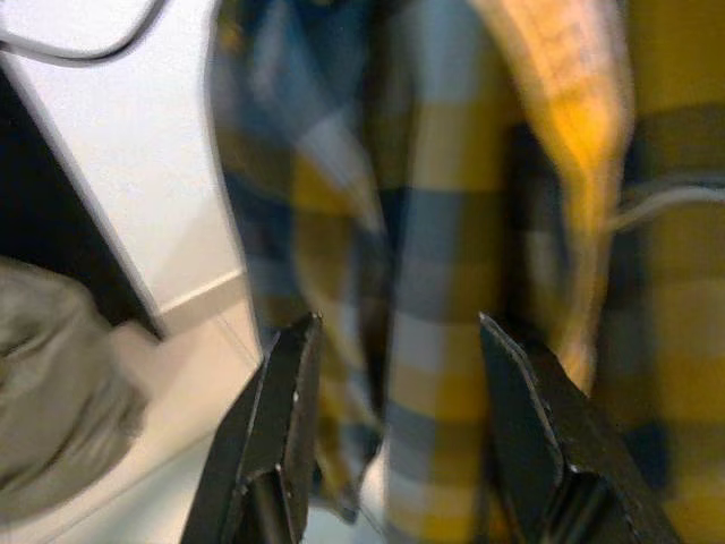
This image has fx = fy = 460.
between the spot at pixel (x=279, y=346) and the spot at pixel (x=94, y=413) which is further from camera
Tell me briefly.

The spot at pixel (x=94, y=413) is farther.

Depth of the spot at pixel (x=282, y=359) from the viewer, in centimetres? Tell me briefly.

Estimated at 8.9 cm.

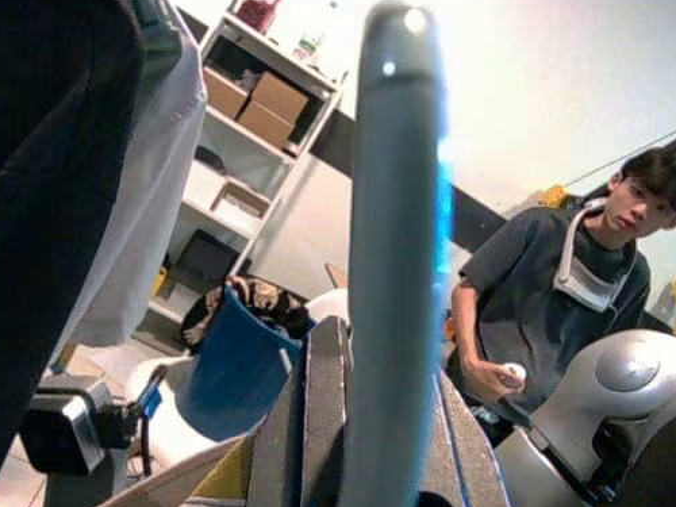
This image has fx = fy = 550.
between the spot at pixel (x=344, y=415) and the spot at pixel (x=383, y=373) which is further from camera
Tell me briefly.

The spot at pixel (x=344, y=415) is farther.

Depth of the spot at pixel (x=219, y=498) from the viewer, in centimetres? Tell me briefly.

Estimated at 6.8 cm.

